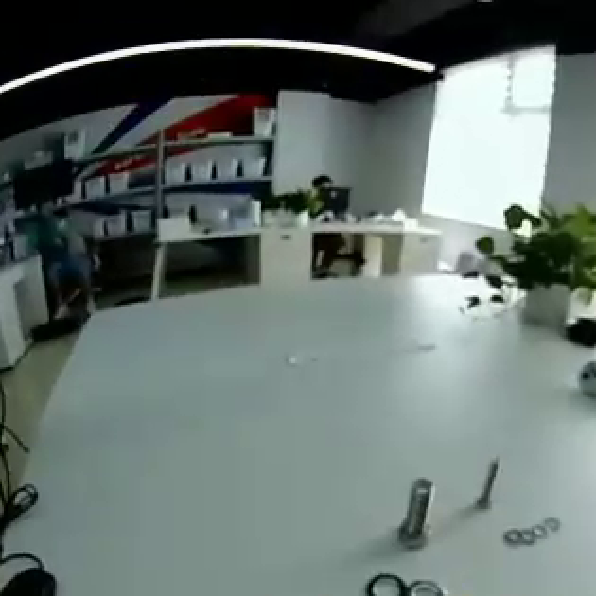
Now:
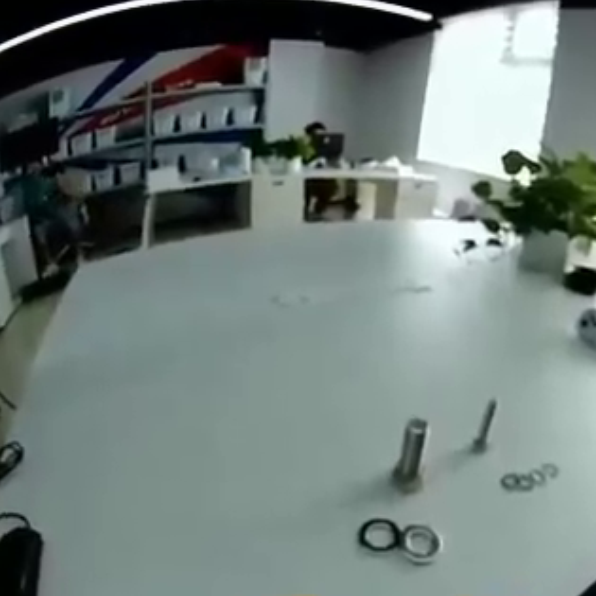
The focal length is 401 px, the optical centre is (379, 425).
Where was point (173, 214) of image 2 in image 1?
[183, 265]
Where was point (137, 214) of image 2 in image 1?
[147, 263]
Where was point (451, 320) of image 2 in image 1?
[455, 378]
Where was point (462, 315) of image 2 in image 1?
[466, 372]
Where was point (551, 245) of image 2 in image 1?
[553, 298]
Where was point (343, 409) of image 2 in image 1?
[350, 467]
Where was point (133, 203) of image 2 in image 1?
[144, 251]
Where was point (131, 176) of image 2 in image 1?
[143, 224]
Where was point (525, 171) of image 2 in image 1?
[526, 225]
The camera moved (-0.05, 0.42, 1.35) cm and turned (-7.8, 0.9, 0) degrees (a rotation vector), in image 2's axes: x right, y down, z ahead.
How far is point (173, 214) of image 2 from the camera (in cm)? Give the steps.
Match in image 1: (183, 265)
Lens distortion: too large to triangulate
Depth by eye ≈ 385.1 cm
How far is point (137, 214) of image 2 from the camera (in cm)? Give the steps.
Match in image 1: (147, 263)
Lens distortion: too large to triangulate
Depth by eye ≈ 372.0 cm
